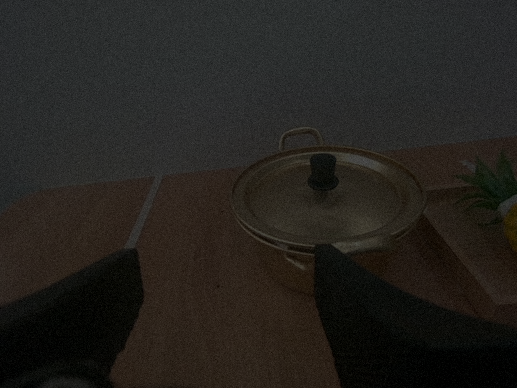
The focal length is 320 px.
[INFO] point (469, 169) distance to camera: 42.7 centimetres
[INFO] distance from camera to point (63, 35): 38.6 centimetres
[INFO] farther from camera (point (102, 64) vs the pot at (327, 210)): point (102, 64)
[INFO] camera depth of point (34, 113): 43.5 centimetres
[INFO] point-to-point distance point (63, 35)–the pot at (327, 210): 39.0 centimetres
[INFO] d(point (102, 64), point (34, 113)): 12.8 centimetres
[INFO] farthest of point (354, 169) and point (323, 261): point (354, 169)
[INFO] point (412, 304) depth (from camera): 6.9 centimetres
